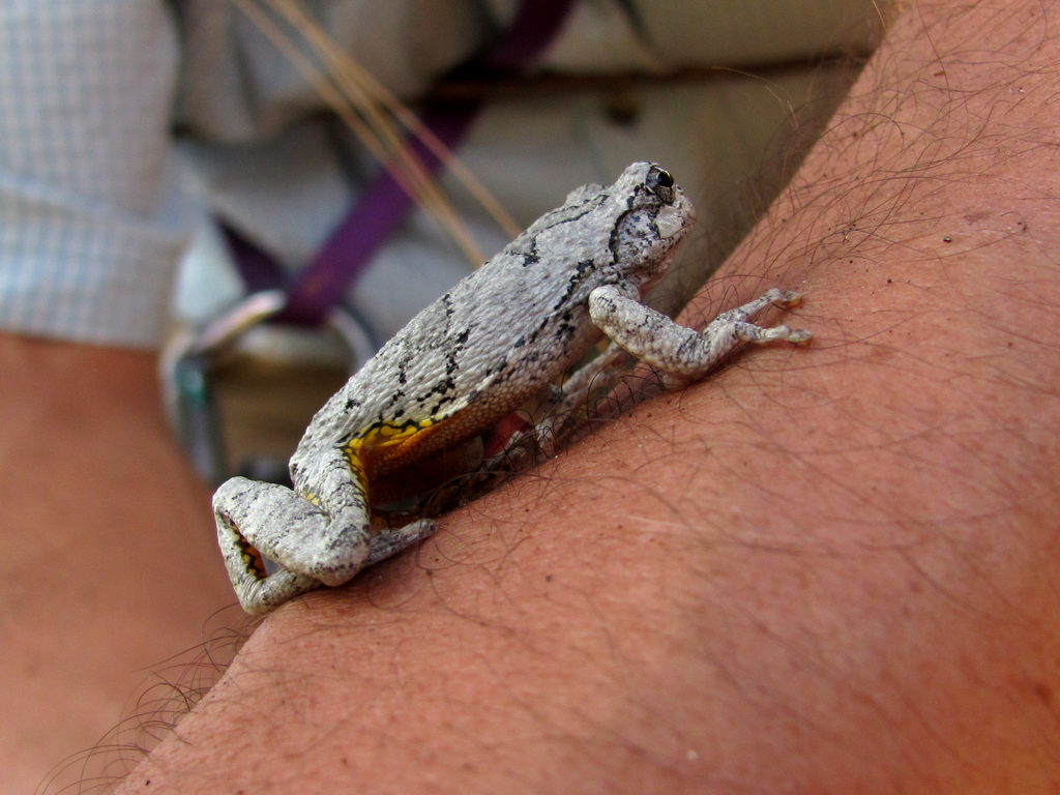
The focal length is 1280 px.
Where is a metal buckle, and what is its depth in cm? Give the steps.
Pixel: (210, 353)
Edges: (170, 414), (346, 304)
Apparent span = sqrt((346 - 170)^2 + (414 - 304)^2) = 208 px
True span ≈ 5.5 cm
Depth = focal length * true span / apparent span = 1280 * 5.5 / 208 = 33.8 cm
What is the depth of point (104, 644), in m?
0.307
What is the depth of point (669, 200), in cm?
24.0
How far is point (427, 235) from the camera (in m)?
0.329
